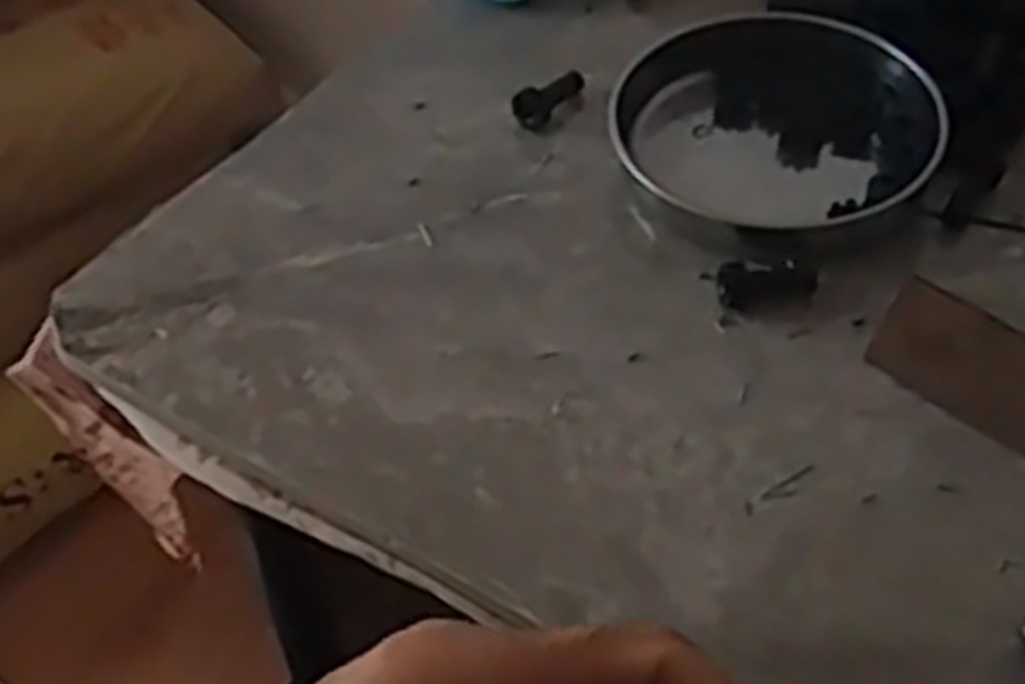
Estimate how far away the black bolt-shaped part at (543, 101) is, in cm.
59.3
